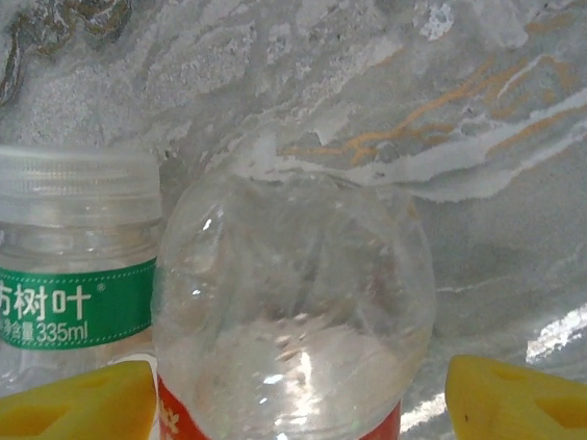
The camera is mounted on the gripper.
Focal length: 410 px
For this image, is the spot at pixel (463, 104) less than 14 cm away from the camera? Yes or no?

Yes.

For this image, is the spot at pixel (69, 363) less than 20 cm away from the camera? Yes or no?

Yes.

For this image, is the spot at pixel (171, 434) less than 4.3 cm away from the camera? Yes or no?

No.

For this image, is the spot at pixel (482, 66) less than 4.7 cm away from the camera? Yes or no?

No.

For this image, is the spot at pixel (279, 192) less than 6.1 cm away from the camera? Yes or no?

No.

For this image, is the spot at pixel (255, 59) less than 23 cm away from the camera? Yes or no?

Yes.

